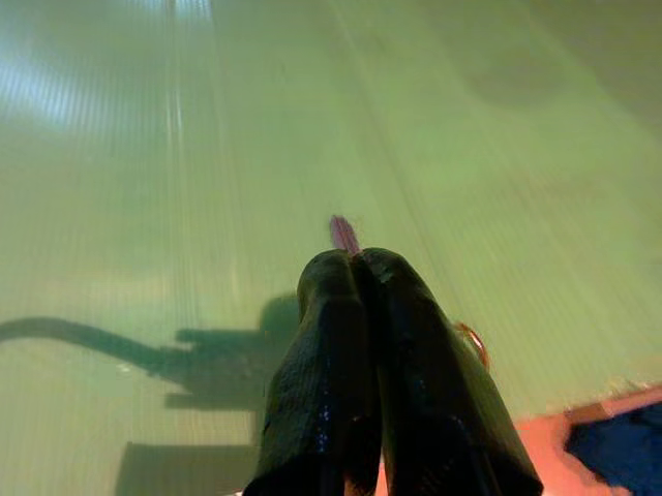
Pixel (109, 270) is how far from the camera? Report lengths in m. 0.145 m.
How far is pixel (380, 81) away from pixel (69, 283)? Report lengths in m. 0.167 m.
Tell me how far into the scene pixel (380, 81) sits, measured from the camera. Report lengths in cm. 21.5 cm.
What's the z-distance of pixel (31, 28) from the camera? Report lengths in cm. 22.0 cm.
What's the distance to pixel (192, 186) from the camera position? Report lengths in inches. 6.6 in.
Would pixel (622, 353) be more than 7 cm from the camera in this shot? Yes.
